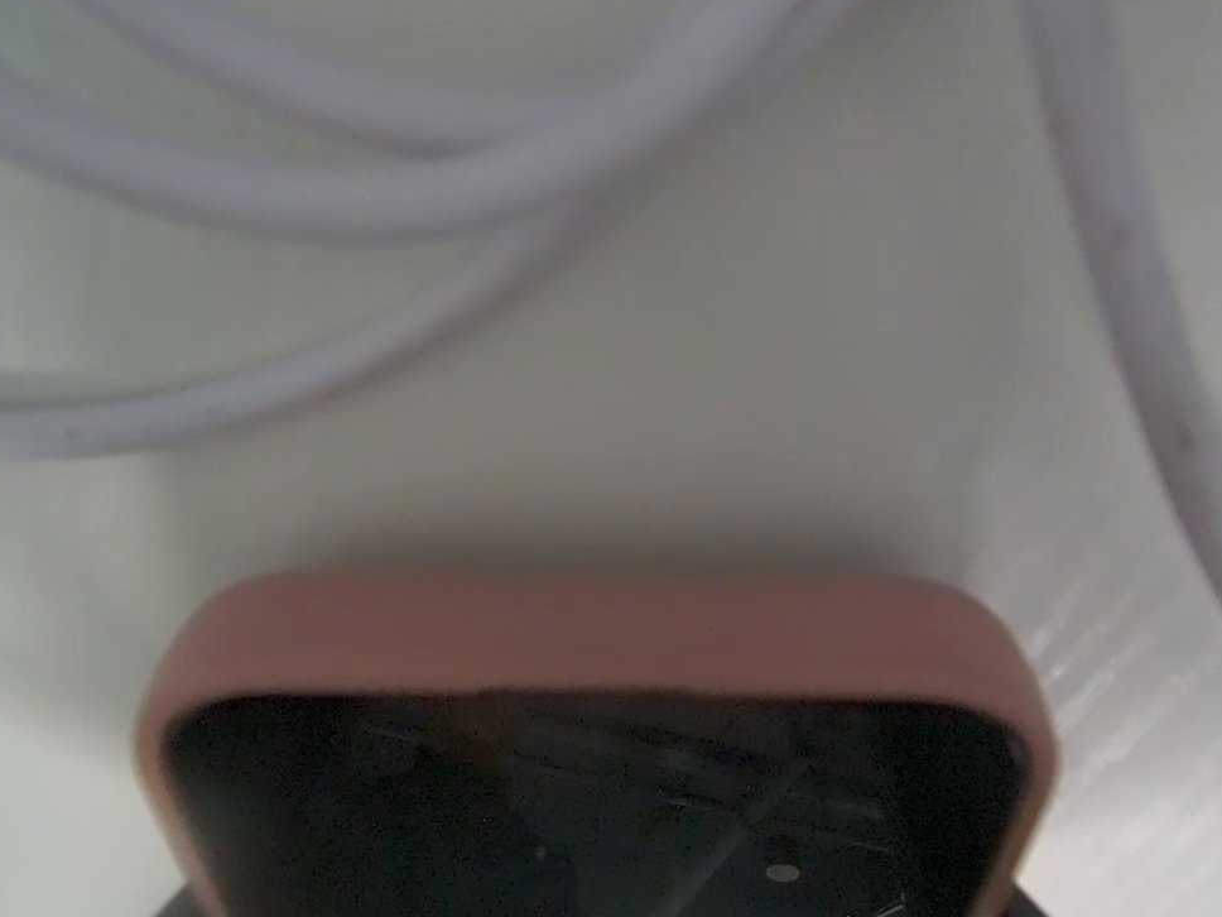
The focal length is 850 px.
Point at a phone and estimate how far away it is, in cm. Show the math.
Pixel: (599, 840)
Edges: (184, 866), (1011, 870)
Apparent size = sqrt((1011 - 184)**2 + (870 - 866)**2) = 827 px
Real size ~ 7.1 cm
Depth = focal length * real size / apparent size = 850 * 7.1 / 827 = 7.3 cm
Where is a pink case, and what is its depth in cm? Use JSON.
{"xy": [312, 630], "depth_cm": 6.8}
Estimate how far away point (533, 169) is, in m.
0.060
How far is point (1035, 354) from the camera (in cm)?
6.8
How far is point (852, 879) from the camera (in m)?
0.074
